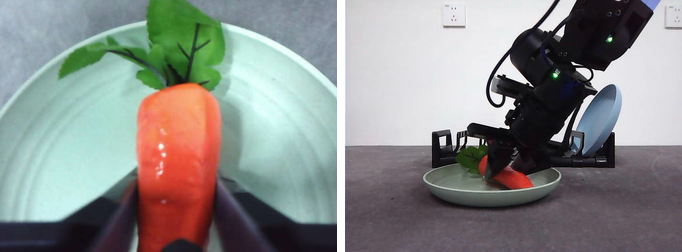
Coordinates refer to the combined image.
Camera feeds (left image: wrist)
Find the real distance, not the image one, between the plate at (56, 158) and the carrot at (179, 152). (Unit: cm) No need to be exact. 10 cm
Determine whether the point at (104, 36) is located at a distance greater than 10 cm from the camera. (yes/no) Yes
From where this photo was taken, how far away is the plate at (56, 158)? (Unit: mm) 163 mm
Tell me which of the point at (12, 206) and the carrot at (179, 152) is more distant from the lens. The point at (12, 206)
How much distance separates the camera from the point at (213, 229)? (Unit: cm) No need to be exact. 13 cm
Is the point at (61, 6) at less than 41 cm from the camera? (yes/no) Yes
